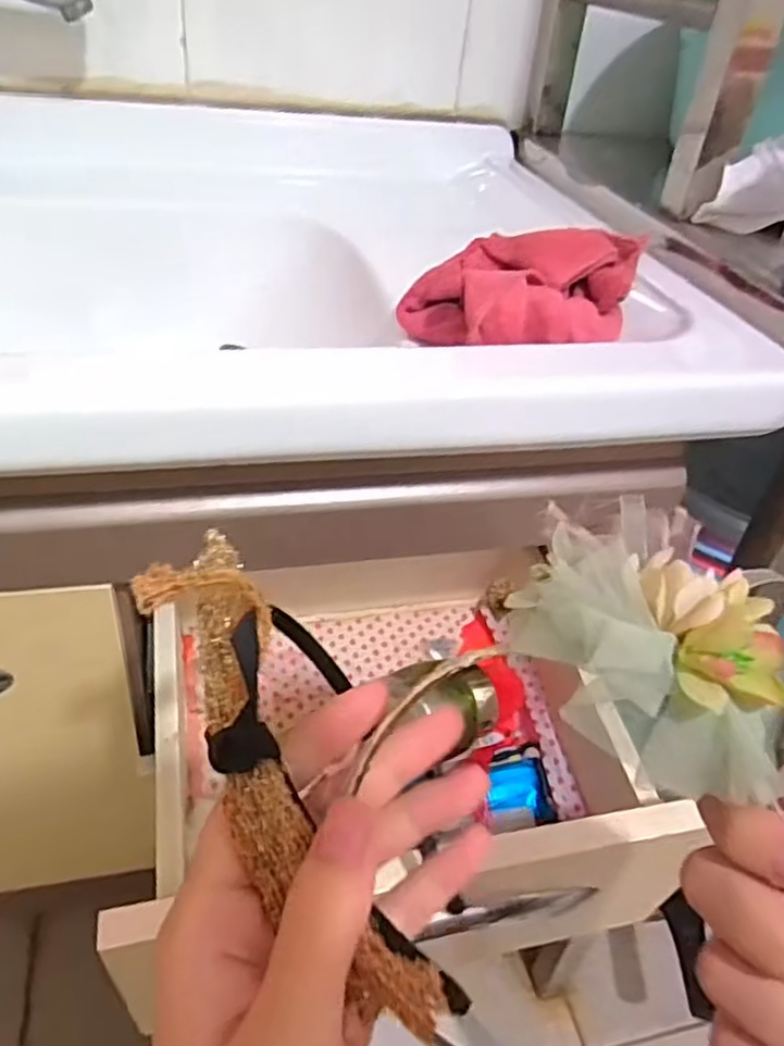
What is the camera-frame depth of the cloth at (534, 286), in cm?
43.9
